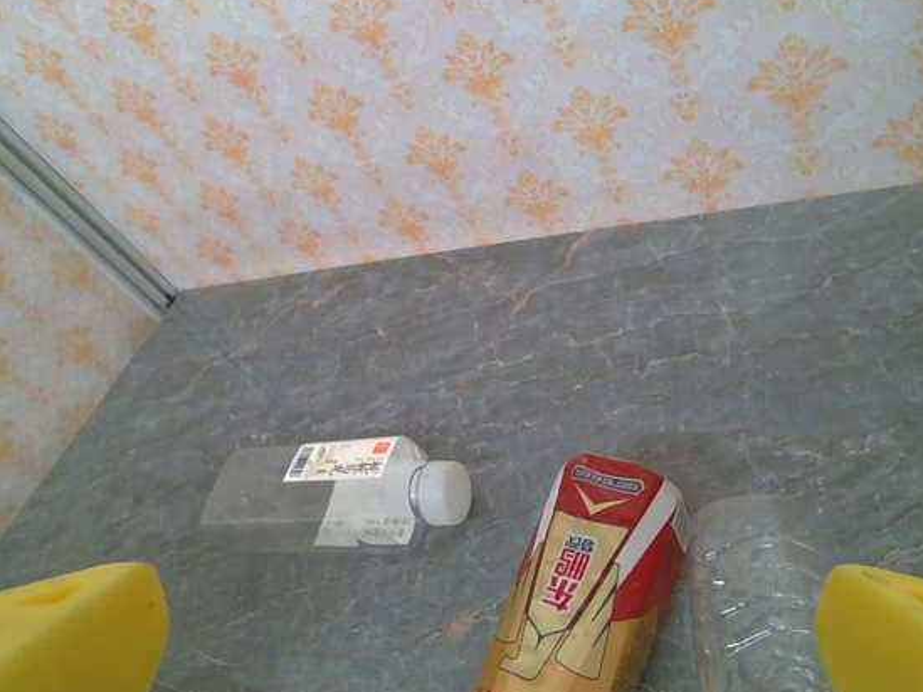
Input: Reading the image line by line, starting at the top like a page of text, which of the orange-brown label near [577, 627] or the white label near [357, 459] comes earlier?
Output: the white label
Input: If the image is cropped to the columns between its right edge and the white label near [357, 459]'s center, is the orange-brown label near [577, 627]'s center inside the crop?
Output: yes
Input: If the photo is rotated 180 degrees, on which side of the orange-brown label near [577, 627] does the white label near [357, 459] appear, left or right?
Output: right
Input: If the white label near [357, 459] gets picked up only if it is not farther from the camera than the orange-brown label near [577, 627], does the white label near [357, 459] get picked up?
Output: no
